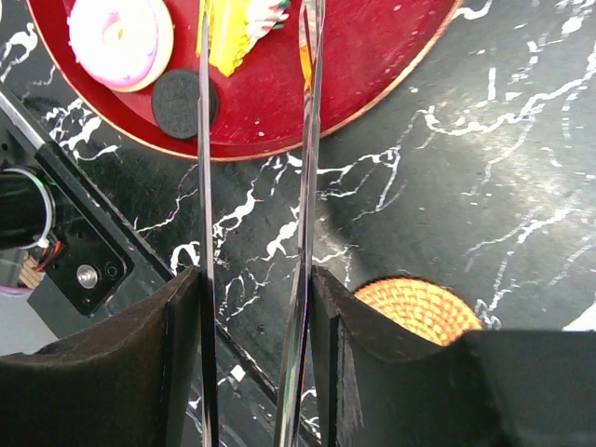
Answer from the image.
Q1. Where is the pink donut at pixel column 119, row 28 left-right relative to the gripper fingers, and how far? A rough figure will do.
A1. Roughly 9 cm left for the pink donut at pixel column 119, row 28.

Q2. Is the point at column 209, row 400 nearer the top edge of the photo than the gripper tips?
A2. No.

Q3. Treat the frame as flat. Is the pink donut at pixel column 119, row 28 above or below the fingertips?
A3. The pink donut at pixel column 119, row 28 appears above the fingertips in the frame.

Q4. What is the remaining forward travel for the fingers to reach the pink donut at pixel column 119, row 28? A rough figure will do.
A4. 18 cm in the pointing direction.

